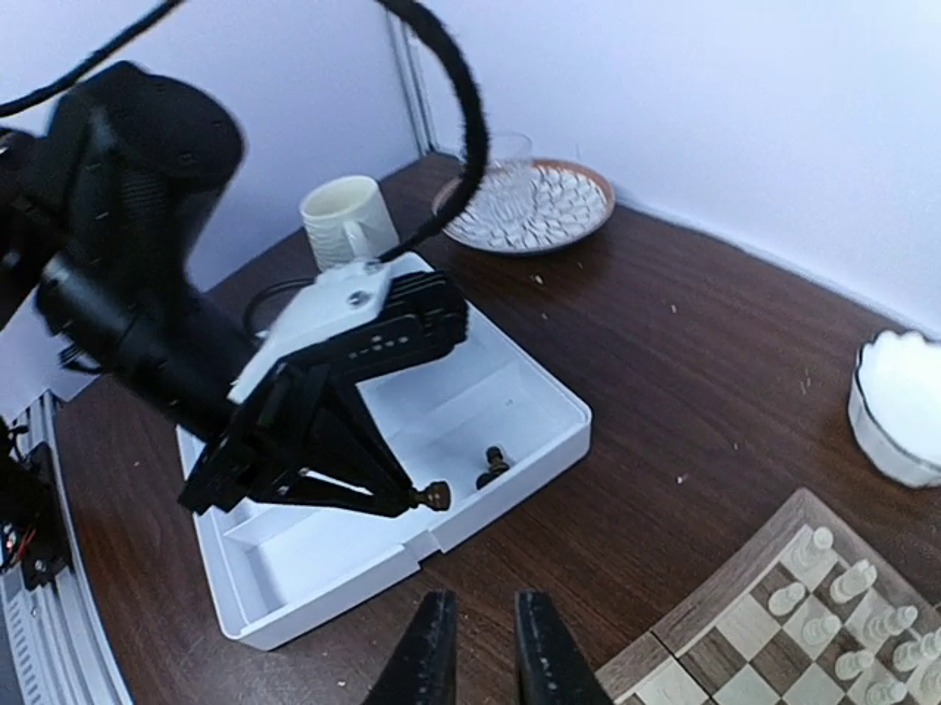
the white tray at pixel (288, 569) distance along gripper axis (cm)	16.5
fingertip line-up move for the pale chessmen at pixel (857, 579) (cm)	right: 20.9, down: 11.0
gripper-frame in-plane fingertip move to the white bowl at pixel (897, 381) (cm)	right: 35.7, down: 6.7
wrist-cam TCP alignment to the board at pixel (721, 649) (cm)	right: 13.3, down: 15.4
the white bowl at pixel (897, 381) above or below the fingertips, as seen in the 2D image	above
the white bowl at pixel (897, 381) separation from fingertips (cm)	42.6
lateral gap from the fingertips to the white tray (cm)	left: 13.8
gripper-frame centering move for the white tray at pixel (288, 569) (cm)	left: 13.8, down: 18.6
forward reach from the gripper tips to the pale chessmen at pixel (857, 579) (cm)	7.0
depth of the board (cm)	21.9
